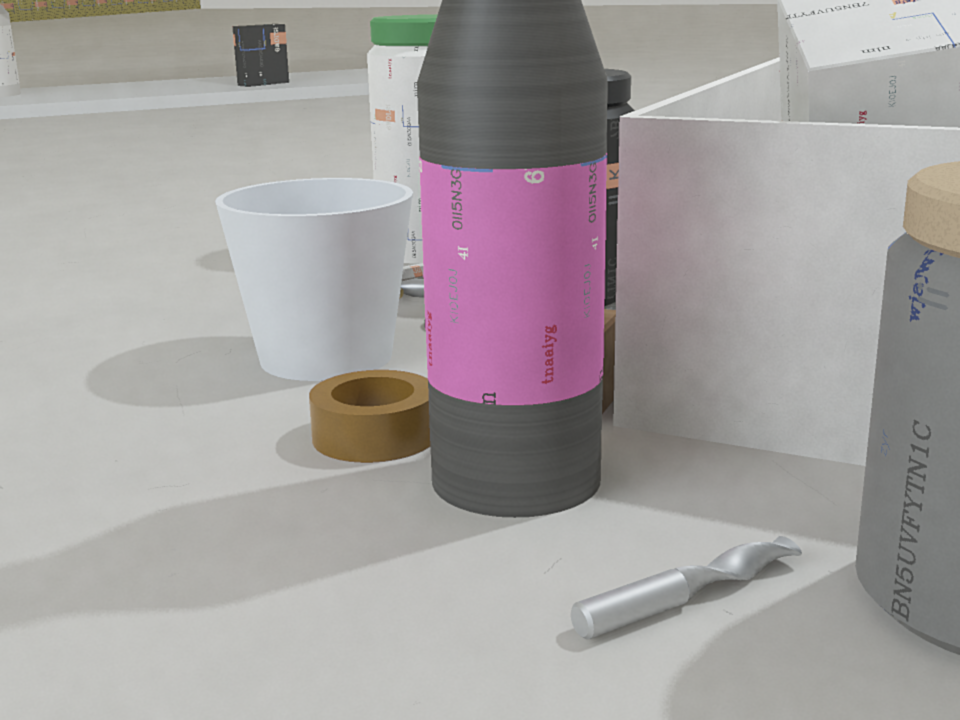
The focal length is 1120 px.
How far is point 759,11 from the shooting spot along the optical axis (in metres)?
4.002

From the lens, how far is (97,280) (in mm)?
670

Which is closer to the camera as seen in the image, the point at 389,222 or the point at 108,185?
the point at 389,222

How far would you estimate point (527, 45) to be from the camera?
0.326 metres

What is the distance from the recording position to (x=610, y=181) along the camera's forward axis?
0.570 meters

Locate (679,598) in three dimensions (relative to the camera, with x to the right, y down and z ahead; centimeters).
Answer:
(5.5, 6.6, 31.3)

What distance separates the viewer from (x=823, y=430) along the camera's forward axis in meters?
0.406

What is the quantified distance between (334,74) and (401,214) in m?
1.348

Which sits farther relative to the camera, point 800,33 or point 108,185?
point 108,185

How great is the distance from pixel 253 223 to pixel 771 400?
221mm

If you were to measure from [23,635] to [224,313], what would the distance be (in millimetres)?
306

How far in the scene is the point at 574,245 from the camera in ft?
1.138

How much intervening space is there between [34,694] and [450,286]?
164 mm

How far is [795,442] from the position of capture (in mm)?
412

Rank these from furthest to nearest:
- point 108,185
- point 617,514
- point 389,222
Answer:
1. point 108,185
2. point 389,222
3. point 617,514

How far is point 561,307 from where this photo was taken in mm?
351

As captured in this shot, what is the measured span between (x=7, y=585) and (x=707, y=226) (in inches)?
10.20

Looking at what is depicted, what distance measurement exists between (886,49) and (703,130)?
65 millimetres

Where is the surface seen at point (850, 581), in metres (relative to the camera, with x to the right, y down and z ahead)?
(0.108, 0.065, 0.329)

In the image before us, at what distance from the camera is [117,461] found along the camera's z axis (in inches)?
16.56

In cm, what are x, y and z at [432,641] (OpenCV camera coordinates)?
(-1.3, 7.6, 30.4)

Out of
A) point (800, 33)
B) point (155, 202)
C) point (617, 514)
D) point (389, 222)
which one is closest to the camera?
point (617, 514)

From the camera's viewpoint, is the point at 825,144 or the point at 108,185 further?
the point at 108,185
